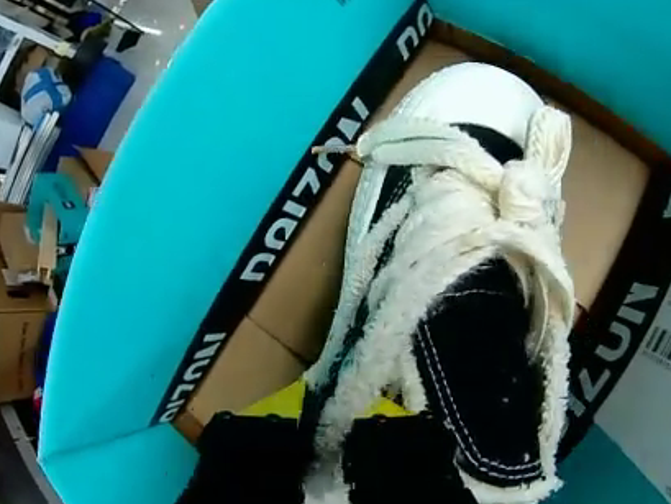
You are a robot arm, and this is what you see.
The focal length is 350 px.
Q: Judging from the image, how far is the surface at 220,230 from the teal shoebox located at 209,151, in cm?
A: about 4.0 cm
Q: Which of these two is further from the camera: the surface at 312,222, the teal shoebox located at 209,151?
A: the surface at 312,222
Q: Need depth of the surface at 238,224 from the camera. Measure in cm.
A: about 15.5 cm
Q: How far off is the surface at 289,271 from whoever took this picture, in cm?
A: about 20.7 cm
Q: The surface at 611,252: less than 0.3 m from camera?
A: yes
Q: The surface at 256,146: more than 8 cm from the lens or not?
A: yes
